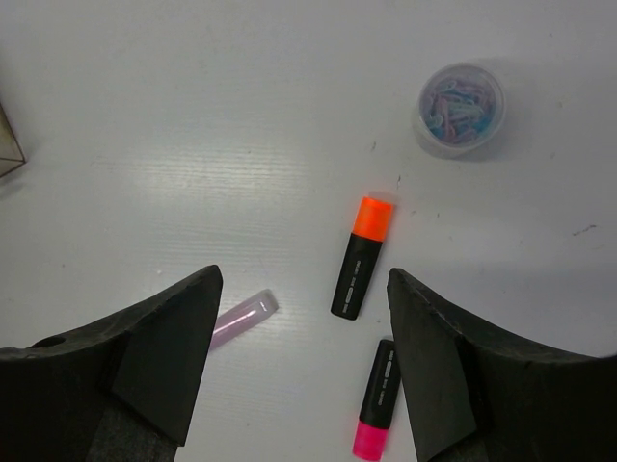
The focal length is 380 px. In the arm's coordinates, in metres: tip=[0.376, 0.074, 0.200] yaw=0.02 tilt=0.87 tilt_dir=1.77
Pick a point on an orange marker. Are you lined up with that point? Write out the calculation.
Orange marker: pixel (361, 258)
Going straight down, the gripper lands at: (354, 247)
Offset right in the image ≈ 0.005 m
Offset up in the image ≈ -0.009 m
Image right, in the arm's axes = (cos(yaw), sin(yaw)) = (cos(0.02), sin(0.02)) = (1.000, 0.020)
Image up, in the arm's axes = (-sin(yaw), cos(yaw)) = (-0.020, 1.000)
Move = offset right * image right + offset up * image up = 0.005 * (1.000, 0.020) + (-0.009) * (-0.020, 1.000) = (0.005, -0.009) m
New position = tip + move = (0.376, 0.074) + (0.005, -0.009) = (0.381, 0.065) m
Length of the move = sqrt(0.005^2 + (-0.009)^2) = 0.010 m
Lined up (within 0.02 m)? 0.010 < 0.02, so yes
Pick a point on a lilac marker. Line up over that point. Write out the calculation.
Lilac marker: pixel (243, 319)
Going straight down, the gripper lands at: (354, 247)
Offset right in the image ≈ -0.104 m
Offset up in the image ≈ -0.069 m
Image right, in the arm's axes = (cos(yaw), sin(yaw)) = (cos(0.02), sin(0.02)) = (1.000, 0.020)
Image up, in the arm's axes = (-sin(yaw), cos(yaw)) = (-0.020, 1.000)
Move = offset right * image right + offset up * image up = -0.104 * (1.000, 0.020) + (-0.069) * (-0.020, 1.000) = (-0.103, -0.071) m
New position = tip + move = (0.376, 0.074) + (-0.103, -0.071) = (0.273, 0.003) m
Length of the move = sqrt((-0.103)^2 + (-0.071)^2) = 0.125 m
Lined up already (within 0.02 m)? 0.125 >= 0.02, so no
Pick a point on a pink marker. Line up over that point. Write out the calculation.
Pink marker: pixel (376, 412)
Going straight down, the gripper lands at: (354, 247)
Offset right in the image ≈ 0.018 m
Offset up in the image ≈ -0.141 m
Image right, in the arm's axes = (cos(yaw), sin(yaw)) = (cos(0.02), sin(0.02)) = (1.000, 0.020)
Image up, in the arm's axes = (-sin(yaw), cos(yaw)) = (-0.020, 1.000)
Move = offset right * image right + offset up * image up = 0.018 * (1.000, 0.020) + (-0.141) * (-0.020, 1.000) = (0.021, -0.141) m
New position = tip + move = (0.376, 0.074) + (0.021, -0.141) = (0.397, -0.067) m
Length of the move = sqrt(0.021^2 + (-0.141)^2) = 0.143 m
Lined up already (within 0.02 m)? 0.143 >= 0.02, so no
